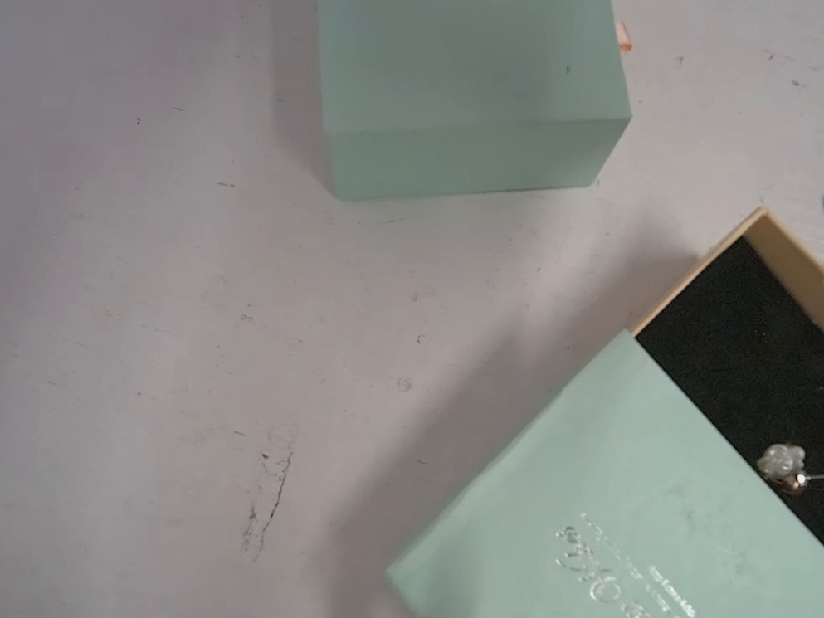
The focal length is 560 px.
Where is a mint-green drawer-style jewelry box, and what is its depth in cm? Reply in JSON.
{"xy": [473, 78], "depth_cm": 16.4}
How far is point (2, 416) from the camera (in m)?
0.181
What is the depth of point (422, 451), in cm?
18.2
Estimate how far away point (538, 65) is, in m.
0.166
